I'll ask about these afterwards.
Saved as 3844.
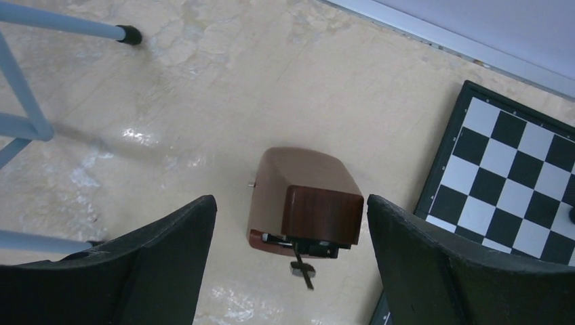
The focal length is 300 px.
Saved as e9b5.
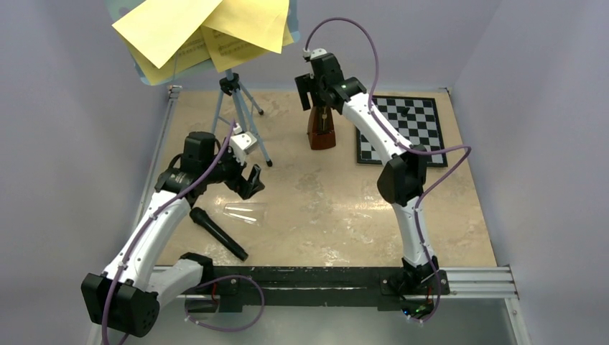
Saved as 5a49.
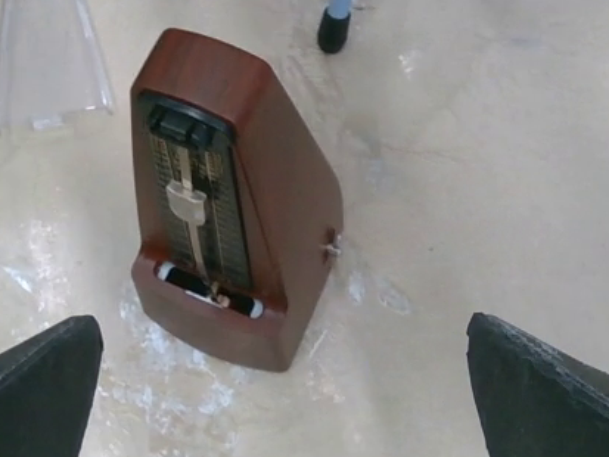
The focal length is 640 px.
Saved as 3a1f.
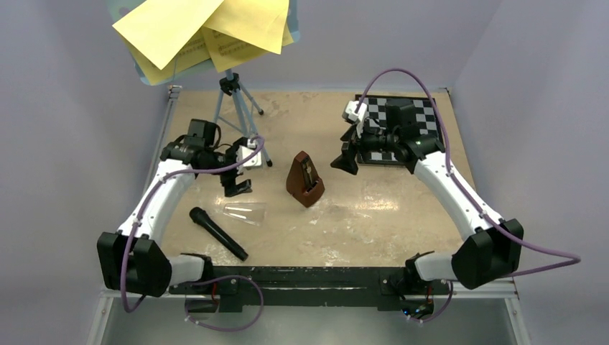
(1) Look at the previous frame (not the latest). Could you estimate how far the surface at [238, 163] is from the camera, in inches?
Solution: 8.2
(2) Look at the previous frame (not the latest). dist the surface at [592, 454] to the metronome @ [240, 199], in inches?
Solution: 6.2
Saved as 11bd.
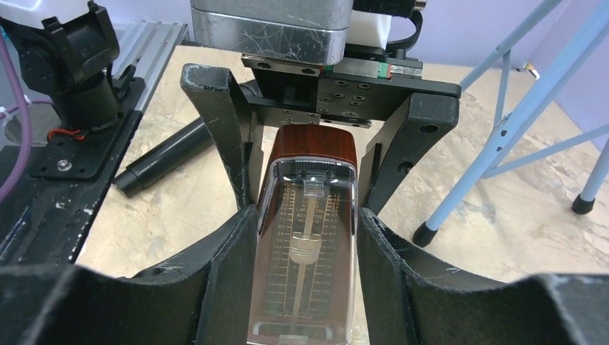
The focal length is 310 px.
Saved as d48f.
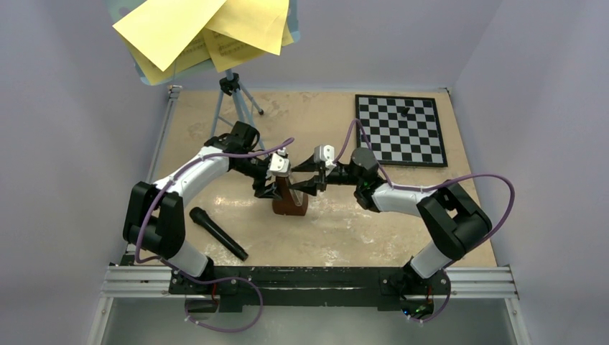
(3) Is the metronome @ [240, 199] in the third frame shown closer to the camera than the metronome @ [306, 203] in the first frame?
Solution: nope
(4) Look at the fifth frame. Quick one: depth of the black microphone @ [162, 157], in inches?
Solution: 14.0
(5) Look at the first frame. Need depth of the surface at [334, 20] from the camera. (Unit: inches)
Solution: 13.6
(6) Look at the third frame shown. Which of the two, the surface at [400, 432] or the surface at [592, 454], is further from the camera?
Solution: surface at [400, 432]
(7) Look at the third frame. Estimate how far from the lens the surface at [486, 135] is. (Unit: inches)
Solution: 16.0
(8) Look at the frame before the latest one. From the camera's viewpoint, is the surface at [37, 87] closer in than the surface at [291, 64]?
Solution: nope
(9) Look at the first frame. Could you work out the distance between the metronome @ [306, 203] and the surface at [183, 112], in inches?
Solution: 9.7
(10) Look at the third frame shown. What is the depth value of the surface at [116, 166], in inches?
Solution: 15.9
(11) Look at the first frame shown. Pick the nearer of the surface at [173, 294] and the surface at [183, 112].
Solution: surface at [173, 294]
